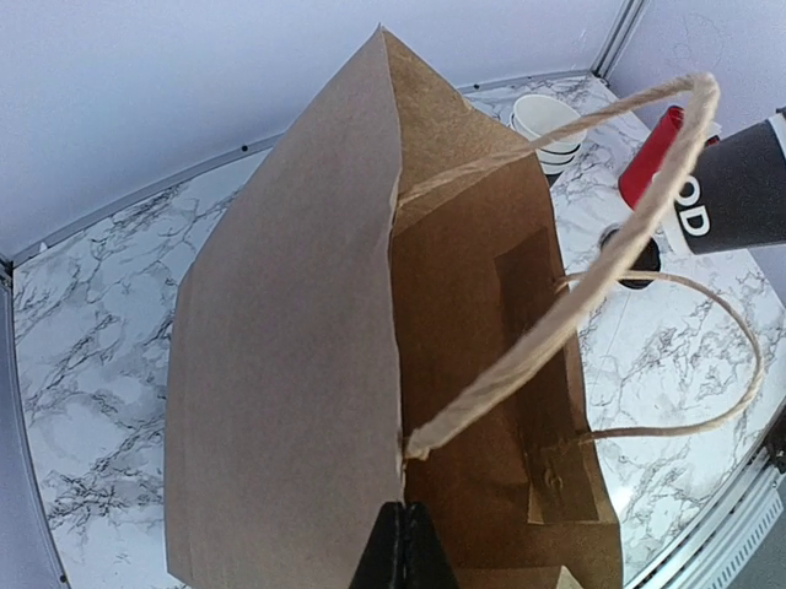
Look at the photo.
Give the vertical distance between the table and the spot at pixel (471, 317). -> 21.4 centimeters
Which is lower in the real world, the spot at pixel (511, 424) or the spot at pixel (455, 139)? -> The spot at pixel (511, 424)
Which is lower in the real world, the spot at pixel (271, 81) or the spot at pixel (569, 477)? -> The spot at pixel (271, 81)
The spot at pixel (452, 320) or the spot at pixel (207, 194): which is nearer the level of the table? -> The spot at pixel (207, 194)
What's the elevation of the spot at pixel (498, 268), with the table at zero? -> 23.1 centimeters
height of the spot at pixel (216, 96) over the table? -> 8.7 centimeters
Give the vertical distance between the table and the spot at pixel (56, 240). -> 0.0 centimeters
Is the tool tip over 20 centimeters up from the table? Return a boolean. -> True
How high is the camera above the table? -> 41.2 centimeters
